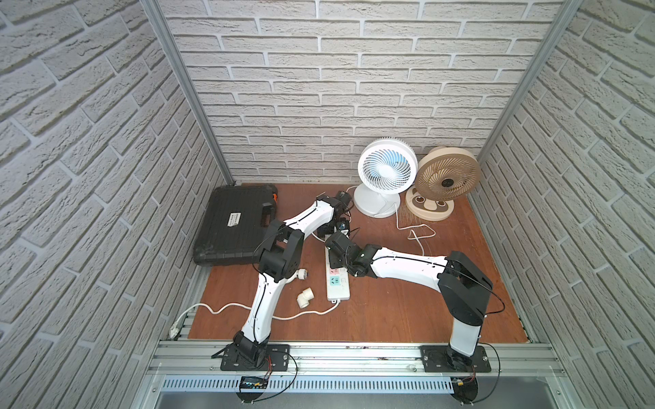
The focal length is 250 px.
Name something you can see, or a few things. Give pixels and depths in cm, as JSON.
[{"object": "aluminium front rail frame", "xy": [339, 372], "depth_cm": 73.9}, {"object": "black plastic tool case", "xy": [237, 222], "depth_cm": 98.5}, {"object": "white pipe elbow fitting", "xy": [304, 299], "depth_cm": 84.5}, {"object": "beige bear desk fan", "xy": [444, 176], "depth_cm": 92.3}, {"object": "white desk fan", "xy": [387, 166], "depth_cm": 90.8}]
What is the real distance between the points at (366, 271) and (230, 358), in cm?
50.5
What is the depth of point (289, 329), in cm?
81.1
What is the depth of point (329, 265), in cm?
80.0
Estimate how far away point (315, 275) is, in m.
0.93
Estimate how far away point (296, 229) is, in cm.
61.1
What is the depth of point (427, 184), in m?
0.96
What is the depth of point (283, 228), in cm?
62.0
